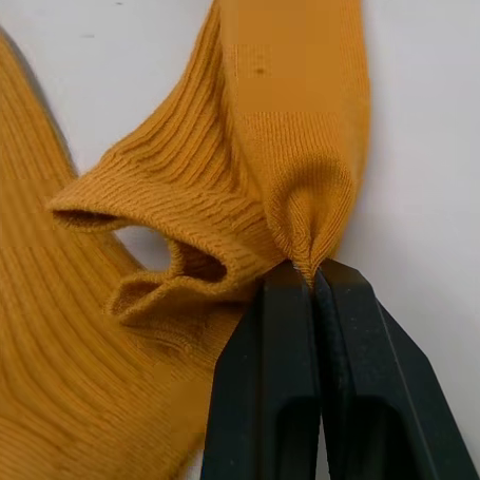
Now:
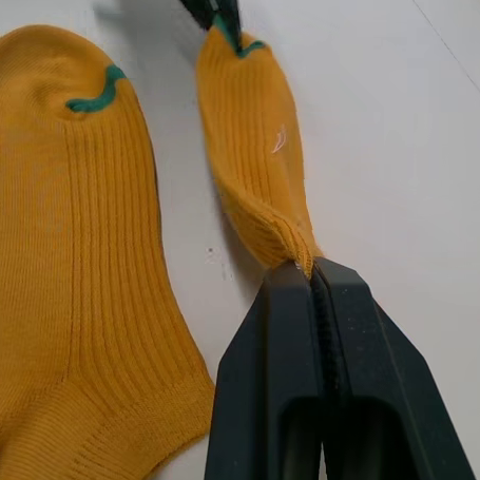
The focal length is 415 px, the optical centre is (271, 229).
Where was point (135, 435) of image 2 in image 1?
[115, 457]
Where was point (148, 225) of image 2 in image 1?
[39, 152]
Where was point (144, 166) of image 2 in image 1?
[6, 74]
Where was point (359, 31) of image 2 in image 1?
out of view
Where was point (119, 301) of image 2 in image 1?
[30, 273]
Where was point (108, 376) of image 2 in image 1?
[46, 386]
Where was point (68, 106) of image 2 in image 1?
out of view
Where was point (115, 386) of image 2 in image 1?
[62, 397]
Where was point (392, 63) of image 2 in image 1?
out of view
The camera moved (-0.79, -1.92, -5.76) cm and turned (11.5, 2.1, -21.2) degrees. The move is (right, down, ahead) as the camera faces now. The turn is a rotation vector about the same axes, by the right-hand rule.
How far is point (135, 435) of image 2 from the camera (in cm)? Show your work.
Match in image 1: (115, 457)
Lens distortion: small
Corrected for the turn = (115, 457) rotated by (-11.5, -2.1, 21.2) degrees = (-24, 493)
Parallax in x = -24 - 135 = -159 px
Pixels from centre = -24 - 271 = -295 px
Depth = (focal length * move right - pixels from centre * move ahead) / parallax = (415 * (-0.79) - (-295) * (-5.76)) / (-159) = (-327.85 - 1699.2) / (-159) = -2027.05 / (-159) = 12.7 cm
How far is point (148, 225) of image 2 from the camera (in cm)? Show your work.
Match in image 1: (39, 152)
Lens distortion: small
Corrected for the turn = (39, 152) rotated by (-11.5, -2.1, 21.2) degrees = (56, 154)
Parallax in x = 56 - 148 = -92 px
Pixels from centre = 56 - 271 = -215 px
Depth = (focal length * move right - pixels from centre * move ahead) / parallax = (415 * (-0.79) - (-215) * (-5.76)) / (-92) = (-327.85 - 1238.4) / (-92) = -1566.25 / (-92) = 17.0 cm
